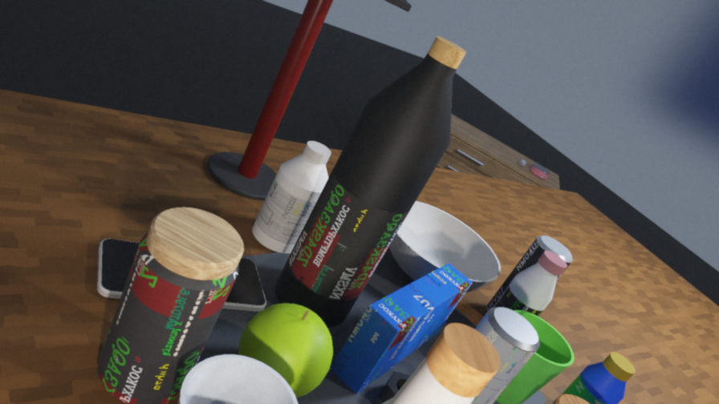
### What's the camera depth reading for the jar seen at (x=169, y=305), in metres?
About 0.366 m

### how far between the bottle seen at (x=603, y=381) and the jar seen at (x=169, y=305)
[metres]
About 0.471 m

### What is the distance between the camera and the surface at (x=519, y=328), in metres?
About 0.495 m

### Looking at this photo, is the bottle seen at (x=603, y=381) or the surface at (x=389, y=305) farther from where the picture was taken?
The bottle seen at (x=603, y=381)

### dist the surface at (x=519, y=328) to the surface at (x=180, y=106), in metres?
About 2.198 m

